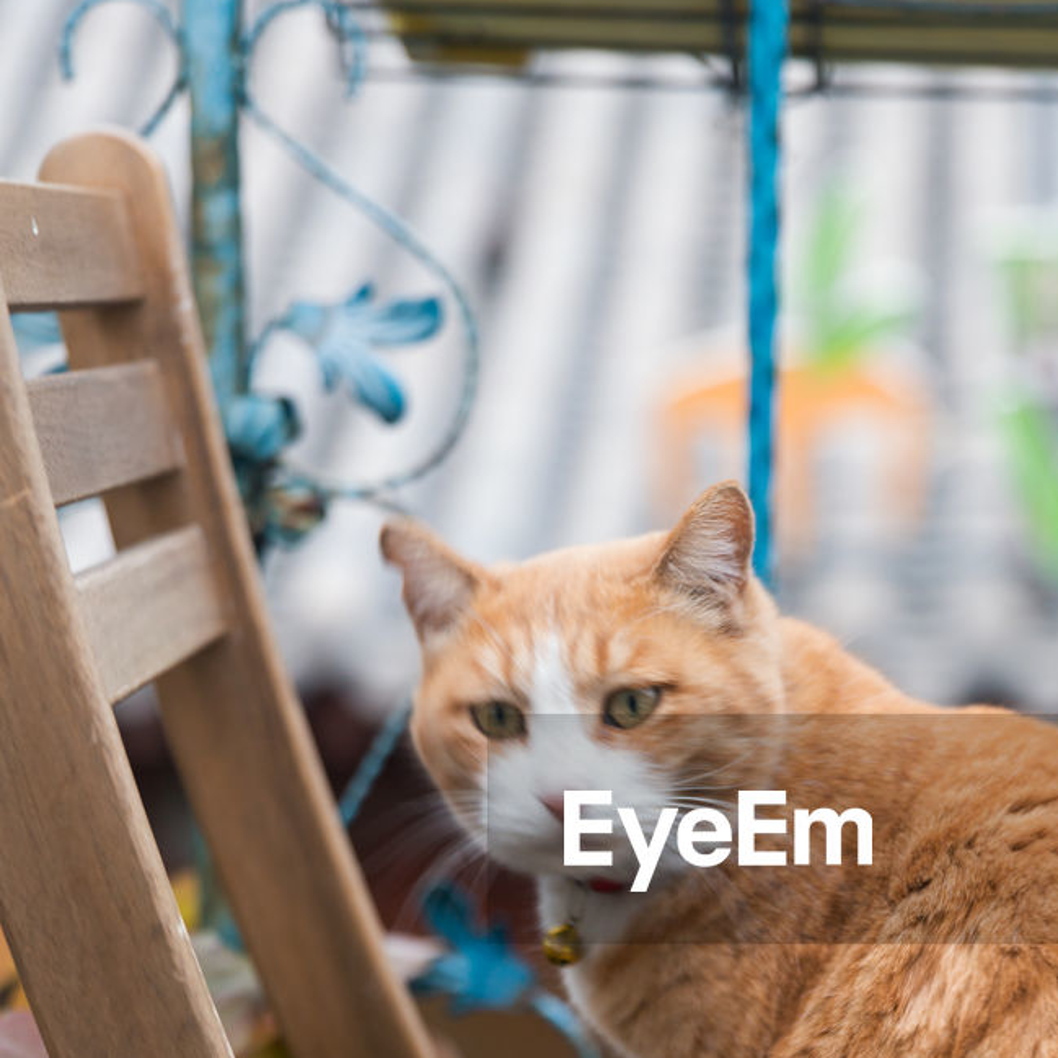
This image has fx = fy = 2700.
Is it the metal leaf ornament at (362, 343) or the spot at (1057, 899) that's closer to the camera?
Pretty sure it's the spot at (1057, 899).
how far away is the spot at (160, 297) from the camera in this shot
Close to 115.2 centimetres.
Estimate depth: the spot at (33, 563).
Estimated at 92.7 centimetres.
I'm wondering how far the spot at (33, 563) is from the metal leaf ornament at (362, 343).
Around 32.5 centimetres, point to point.
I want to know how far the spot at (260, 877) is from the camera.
I'd estimate 122.2 centimetres.
